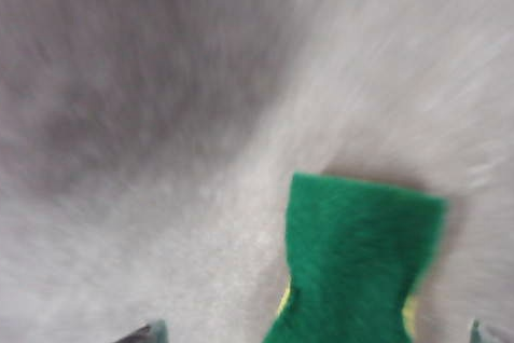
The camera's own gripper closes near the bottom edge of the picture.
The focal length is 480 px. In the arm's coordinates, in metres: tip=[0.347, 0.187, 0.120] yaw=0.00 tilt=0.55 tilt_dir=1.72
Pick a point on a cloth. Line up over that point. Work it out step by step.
Cloth: at (349, 299)
Where the gripper would land: (332, 329)
Gap right in the image ≈ 0.007 m
Gap up in the image ≈ 0.012 m
Image right, in the arm's axes = (cos(yaw), sin(yaw)) = (cos(0.00), sin(0.00)) = (1.000, 0.000)
Image up, in the arm's axes = (-sin(yaw), cos(yaw)) = (0.000, 1.000)
Move = gap right × image right + gap up × image up = 0.007 × (1.000, 0.000) + 0.012 × (0.000, 1.000) = (0.007, 0.012) m
Goal = tip + move = (0.347, 0.187) + (0.007, 0.012) = (0.354, 0.199) m
Length of the move = √(0.007² + 0.012²) = 0.014 m
Lined up before the move (within 0.02 m)? 0.014 < 0.02, so yes
